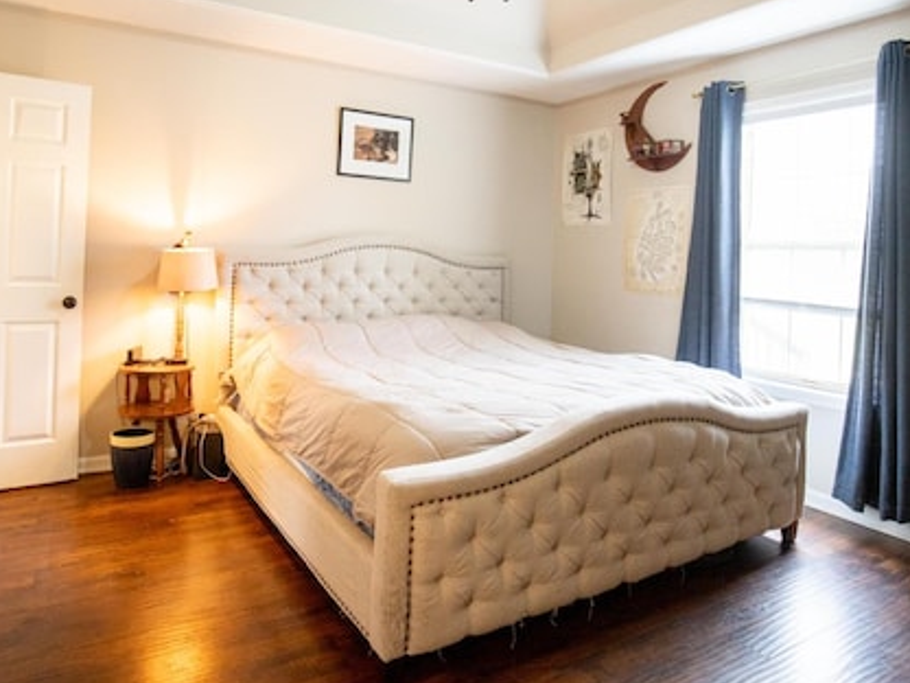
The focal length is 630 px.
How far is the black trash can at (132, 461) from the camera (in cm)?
329.9
